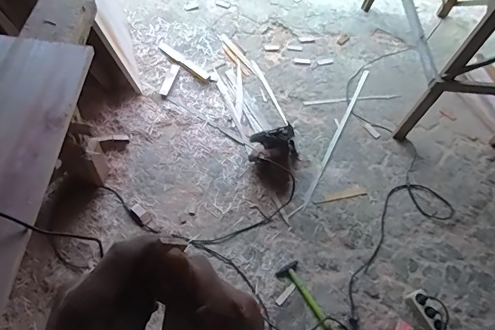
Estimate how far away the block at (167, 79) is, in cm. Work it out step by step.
Edge pixels: (177, 64), (162, 97)
Physical size ≈ 17.6 cm
Size in the image = √((177 - 162)² + (97 - 64)²) = 36 px
Focal length ≈ 390 px
Depth = focal length · physical size / size in the image = 390 · 17.6 / 36 = 190.7 cm
